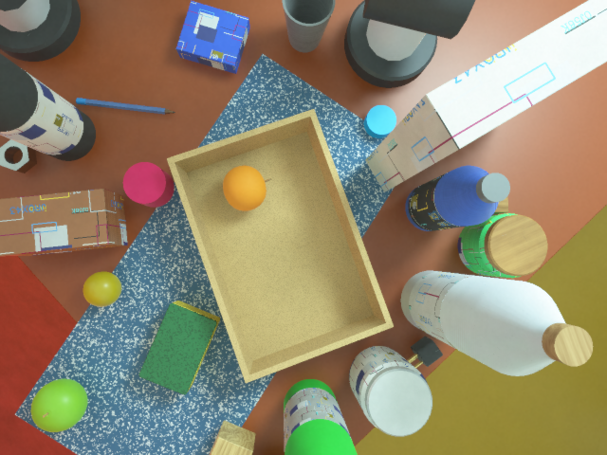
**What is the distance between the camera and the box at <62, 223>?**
The depth at the box at <62, 223> is 546 millimetres.

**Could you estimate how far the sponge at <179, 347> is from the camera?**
Looking through the camera, the sponge at <179, 347> is about 573 millimetres away.

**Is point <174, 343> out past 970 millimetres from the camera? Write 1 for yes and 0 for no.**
0

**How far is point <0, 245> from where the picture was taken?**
The distance between the lens and point <0, 245> is 540 millimetres.

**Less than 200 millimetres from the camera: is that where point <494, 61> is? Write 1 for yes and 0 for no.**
0

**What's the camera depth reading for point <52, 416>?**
The z-distance from the camera to point <52, 416> is 541 millimetres.

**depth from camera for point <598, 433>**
Point <598, 433> is at a depth of 1520 millimetres.

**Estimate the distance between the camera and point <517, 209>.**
The distance between the camera and point <517, 209> comes out to 651 millimetres.

